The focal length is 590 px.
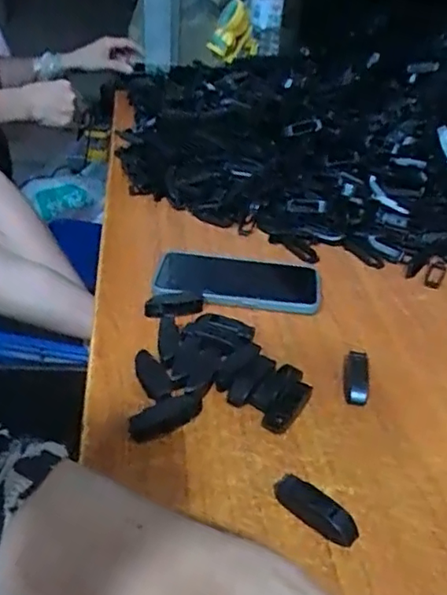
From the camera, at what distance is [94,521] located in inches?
12.04

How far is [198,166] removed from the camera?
75.8 cm

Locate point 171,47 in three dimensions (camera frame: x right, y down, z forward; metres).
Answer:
(-0.109, -0.529, 1.235)

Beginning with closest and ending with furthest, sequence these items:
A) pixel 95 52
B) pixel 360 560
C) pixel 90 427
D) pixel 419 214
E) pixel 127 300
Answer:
pixel 360 560
pixel 90 427
pixel 127 300
pixel 419 214
pixel 95 52

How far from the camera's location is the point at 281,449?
43.1 centimetres

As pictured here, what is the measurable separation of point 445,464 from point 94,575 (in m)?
0.27

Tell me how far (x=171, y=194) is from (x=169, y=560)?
0.52 m

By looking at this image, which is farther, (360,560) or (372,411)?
(372,411)

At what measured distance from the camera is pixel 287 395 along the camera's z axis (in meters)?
0.46

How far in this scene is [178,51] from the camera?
1232 millimetres

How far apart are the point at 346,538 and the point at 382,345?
215 millimetres

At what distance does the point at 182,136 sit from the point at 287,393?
0.46 m

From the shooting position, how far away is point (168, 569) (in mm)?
281

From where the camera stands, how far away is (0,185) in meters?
0.81

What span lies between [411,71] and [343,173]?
1.198 ft

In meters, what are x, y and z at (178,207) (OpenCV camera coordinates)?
(-0.056, -0.112, 0.733)

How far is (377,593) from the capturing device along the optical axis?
1.144 feet

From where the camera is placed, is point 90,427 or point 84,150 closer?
point 90,427

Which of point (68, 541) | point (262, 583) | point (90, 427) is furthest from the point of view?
point (90, 427)

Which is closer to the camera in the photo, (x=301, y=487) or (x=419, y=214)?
(x=301, y=487)

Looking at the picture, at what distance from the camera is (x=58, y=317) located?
0.78 meters

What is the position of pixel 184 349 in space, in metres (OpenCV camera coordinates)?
(-0.033, 0.043, 0.496)

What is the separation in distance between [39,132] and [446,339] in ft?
6.31
